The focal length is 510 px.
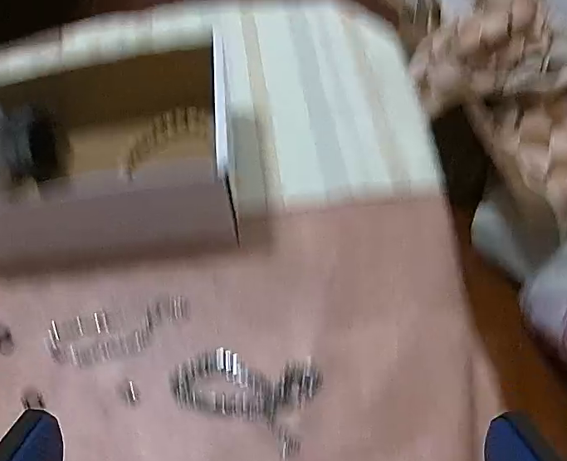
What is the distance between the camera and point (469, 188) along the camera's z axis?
0.798 meters

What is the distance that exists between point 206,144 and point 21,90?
146 mm

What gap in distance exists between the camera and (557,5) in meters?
0.844

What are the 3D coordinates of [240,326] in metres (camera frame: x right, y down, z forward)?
(-0.025, 0.054, 0.289)

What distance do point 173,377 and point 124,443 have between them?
0.153 feet

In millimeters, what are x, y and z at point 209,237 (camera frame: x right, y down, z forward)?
(-45, 4, 312)

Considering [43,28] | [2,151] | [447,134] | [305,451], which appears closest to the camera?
[305,451]

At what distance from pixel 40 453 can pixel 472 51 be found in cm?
71.0

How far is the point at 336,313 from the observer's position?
0.291 metres

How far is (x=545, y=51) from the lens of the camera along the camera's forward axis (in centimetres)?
66.5

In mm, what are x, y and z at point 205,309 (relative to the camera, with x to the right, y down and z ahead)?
(-46, 46, 295)

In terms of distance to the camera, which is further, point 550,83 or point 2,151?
point 550,83

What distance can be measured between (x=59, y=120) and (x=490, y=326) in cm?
65.8

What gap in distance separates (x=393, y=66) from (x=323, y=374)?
250mm

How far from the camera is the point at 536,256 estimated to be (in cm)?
68.5

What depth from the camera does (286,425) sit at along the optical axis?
25.7cm

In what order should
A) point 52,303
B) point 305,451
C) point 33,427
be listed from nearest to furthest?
point 33,427
point 305,451
point 52,303

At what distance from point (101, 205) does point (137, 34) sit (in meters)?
0.240

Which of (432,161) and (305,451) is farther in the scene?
(432,161)

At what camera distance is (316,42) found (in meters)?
0.411

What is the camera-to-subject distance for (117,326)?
0.291 metres

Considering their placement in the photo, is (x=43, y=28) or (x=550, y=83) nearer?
(x=550, y=83)

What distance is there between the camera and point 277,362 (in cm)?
27.6
